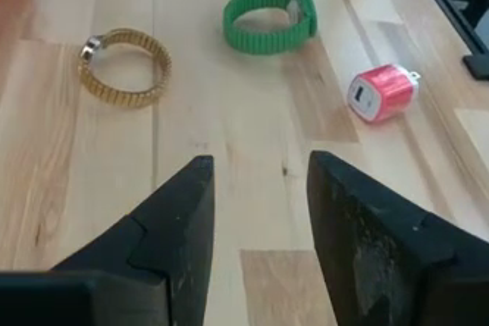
Q1. How wide must the gripper open to fit around the gold watch?
A1. 0.056 m

Q2. Distance of the pink charger from the lens?
A2. 0.307 m

Q3. Depth estimate for the gold watch, please.
A3. 0.288 m

Q4. What would the pink charger measure tip to tip?
A4. 0.049 m

Q5. Edge to edge, how wide is the pink charger?
A5. 0.034 m

Q6. Could you tell me how far apart the pink charger @ column 384, row 87 and the gold watch @ column 132, row 100 really are?
A6. 0.160 m

